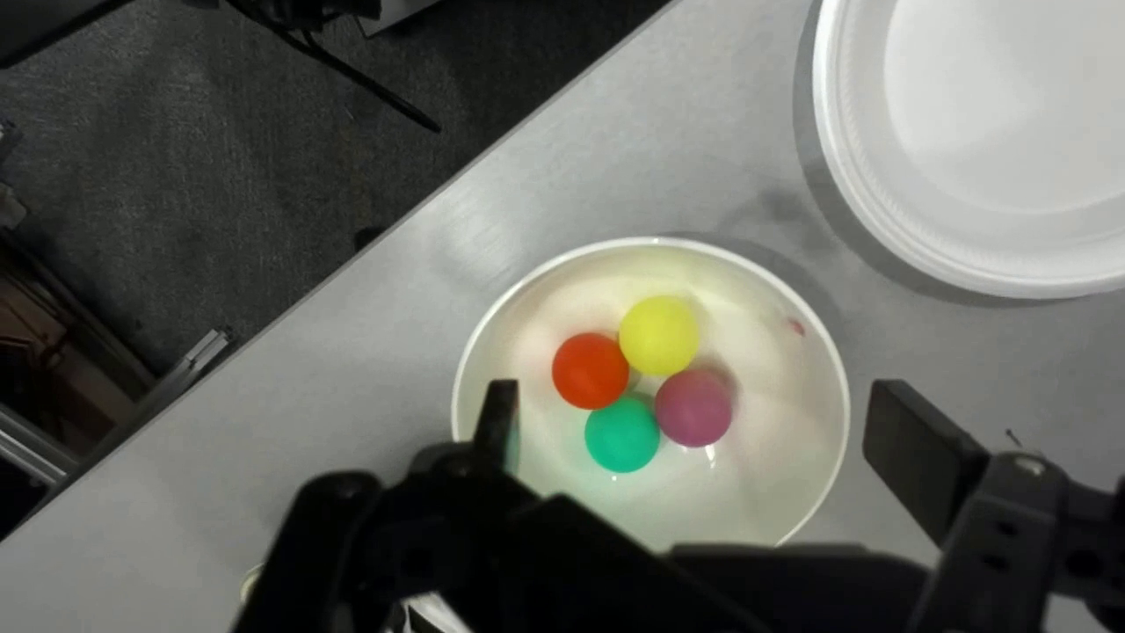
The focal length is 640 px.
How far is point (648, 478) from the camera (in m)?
0.35
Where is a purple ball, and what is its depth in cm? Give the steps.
Location: (693, 396)
Edges: (693, 369), (693, 447)
Size in the image = 447 - 369 = 78 px
True size ≈ 3.9 cm
Distance = focal length · true size / size in the image = 640 · 3.9 / 78 = 32.0 cm
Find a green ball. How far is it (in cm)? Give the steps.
Location: (622, 432)
Edges: (590, 452), (656, 421)
Size in the image = √((656 - 590)² + (452 - 421)²) = 73 px
True size ≈ 3.7 cm
Distance = focal length · true size / size in the image = 640 · 3.7 / 73 = 32.4 cm
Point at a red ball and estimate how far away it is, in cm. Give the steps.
Location: (591, 366)
Edges: (552, 371), (628, 371)
Size in the image = 628 - 552 = 76 px
True size ≈ 3.8 cm
Distance = focal length · true size / size in the image = 640 · 3.8 / 76 = 32.0 cm
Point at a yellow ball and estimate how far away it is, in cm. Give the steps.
Location: (657, 335)
Edges: (619, 335), (699, 335)
Size in the image = 699 - 619 = 80 px
True size ≈ 3.8 cm
Distance = focal length · true size / size in the image = 640 · 3.8 / 80 = 30.4 cm
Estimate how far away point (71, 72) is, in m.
1.10
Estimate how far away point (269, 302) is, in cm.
120.6
